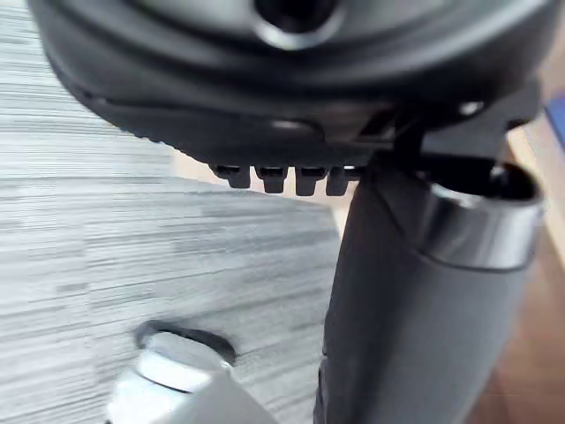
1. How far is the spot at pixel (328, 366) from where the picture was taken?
7.6 cm
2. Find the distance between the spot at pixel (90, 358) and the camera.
45.7 cm
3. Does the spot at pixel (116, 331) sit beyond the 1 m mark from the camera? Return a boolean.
false
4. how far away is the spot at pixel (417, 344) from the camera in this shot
5.4 cm
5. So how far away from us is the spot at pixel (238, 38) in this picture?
4.0 cm
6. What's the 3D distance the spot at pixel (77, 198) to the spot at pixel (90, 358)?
29.9 cm
